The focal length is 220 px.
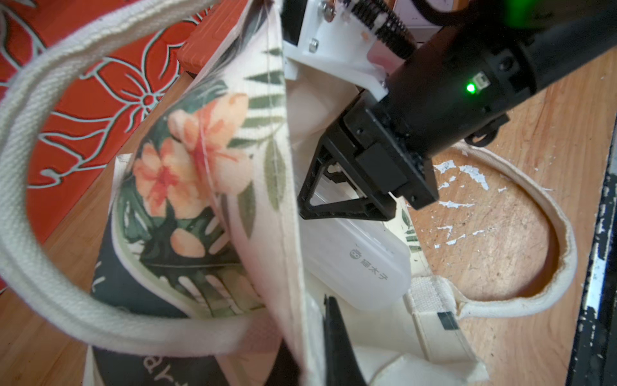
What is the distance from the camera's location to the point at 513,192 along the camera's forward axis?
0.817 ft

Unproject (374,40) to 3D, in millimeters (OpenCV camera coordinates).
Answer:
(33, -73, 116)

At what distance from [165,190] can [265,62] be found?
75mm

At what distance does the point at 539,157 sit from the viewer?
10.08 inches

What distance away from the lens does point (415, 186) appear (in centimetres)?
12.6

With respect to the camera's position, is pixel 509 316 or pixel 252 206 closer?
pixel 252 206

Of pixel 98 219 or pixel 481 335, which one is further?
pixel 98 219

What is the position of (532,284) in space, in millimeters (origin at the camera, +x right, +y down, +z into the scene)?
(219, 91, 215)

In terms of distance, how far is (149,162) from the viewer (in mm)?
106

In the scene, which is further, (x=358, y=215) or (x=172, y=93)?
(x=172, y=93)

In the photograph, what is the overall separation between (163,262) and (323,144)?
0.105 meters

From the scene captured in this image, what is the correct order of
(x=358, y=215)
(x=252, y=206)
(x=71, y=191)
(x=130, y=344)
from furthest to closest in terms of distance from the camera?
(x=71, y=191) → (x=358, y=215) → (x=130, y=344) → (x=252, y=206)

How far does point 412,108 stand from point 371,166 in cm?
3.6

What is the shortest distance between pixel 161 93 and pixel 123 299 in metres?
0.531

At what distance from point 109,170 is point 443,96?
0.563 metres

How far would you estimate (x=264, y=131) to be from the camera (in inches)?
2.84

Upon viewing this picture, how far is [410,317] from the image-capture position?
0.221 metres

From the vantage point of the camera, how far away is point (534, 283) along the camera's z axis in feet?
0.704

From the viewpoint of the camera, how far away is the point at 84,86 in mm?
390

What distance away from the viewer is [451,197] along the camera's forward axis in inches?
10.33

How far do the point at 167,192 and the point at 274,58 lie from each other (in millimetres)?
77

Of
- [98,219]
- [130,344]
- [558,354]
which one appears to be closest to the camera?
[130,344]

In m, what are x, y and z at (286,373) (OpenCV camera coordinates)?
(-0.007, 0.046, 0.057)
